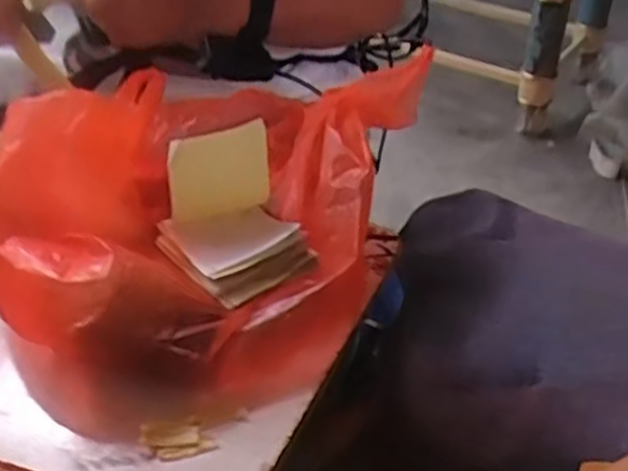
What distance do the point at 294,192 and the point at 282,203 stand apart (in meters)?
0.012

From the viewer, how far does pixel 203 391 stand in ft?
1.322

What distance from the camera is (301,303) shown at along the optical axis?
42.0 cm

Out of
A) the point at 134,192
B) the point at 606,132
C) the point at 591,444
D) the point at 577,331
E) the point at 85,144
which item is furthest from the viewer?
the point at 606,132

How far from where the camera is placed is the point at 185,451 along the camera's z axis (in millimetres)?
379

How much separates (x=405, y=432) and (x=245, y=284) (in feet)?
0.800

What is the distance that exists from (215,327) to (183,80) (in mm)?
415

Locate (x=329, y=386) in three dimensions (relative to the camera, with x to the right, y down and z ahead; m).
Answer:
(0.013, 0.132, 0.612)

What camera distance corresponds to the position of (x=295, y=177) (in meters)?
0.494

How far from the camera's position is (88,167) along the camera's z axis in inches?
17.66

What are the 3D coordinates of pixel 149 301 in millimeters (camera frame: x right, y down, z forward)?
(-89, 36, 394)

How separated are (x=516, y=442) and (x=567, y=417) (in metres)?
0.047

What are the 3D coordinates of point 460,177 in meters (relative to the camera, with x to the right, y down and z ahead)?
(0.303, -0.120, 1.449)

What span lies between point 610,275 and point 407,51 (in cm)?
35.4

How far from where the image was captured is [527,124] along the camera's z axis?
1.467 metres

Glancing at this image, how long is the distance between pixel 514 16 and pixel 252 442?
4.726ft

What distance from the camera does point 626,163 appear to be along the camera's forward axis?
1.407 meters

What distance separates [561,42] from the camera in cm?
152.2

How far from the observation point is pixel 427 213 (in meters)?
0.894

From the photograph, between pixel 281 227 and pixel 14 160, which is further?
pixel 281 227

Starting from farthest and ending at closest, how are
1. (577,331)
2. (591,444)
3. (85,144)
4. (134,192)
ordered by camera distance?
(577,331)
(591,444)
(134,192)
(85,144)

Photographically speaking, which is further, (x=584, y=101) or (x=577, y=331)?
(x=584, y=101)

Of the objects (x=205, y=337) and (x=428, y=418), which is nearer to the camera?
(x=205, y=337)
